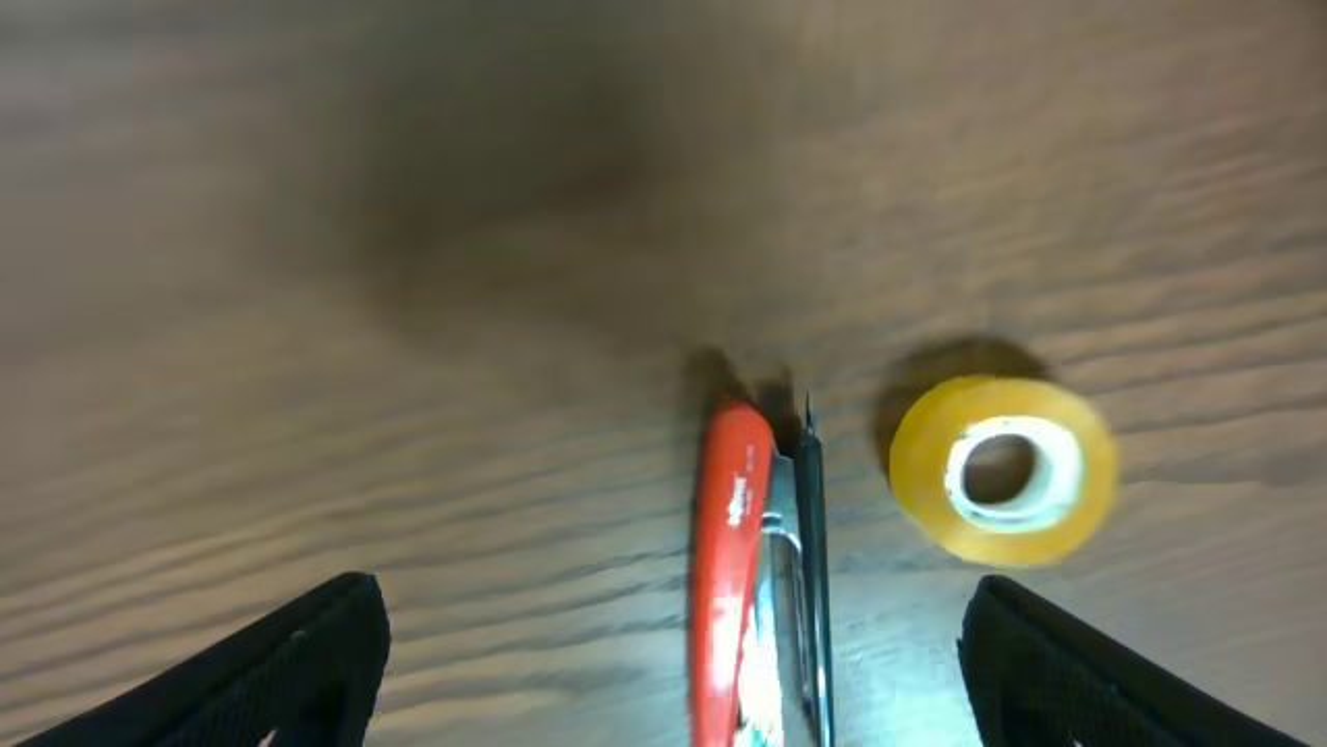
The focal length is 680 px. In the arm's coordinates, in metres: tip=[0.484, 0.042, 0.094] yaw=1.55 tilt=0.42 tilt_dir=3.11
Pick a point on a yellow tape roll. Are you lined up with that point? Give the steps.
Yellow tape roll: at (1025, 530)
Spot straight below the gripper: (664, 476)
Error right in the picture ≈ 0.098 m
Error up in the picture ≈ -0.010 m
Picture right, in the arm's axes = (cos(yaw), sin(yaw)) = (cos(1.55), sin(1.55)) = (0.021, 1.000)
Picture up, in the arm's axes = (-sin(yaw), cos(yaw)) = (-1.000, 0.021)
Move = error right · picture right + error up · picture up = 0.098 · (0.021, 1.000) + (-0.010) · (-1.000, 0.021) = (0.012, 0.098) m
Goal = tip + move = (0.484, 0.042) + (0.012, 0.098) = (0.496, 0.140) m
Distance to move = √(0.012² + 0.098²) = 0.099 m
Lined up (within 0.02 m)? 0.099 ≥ 0.02, so no
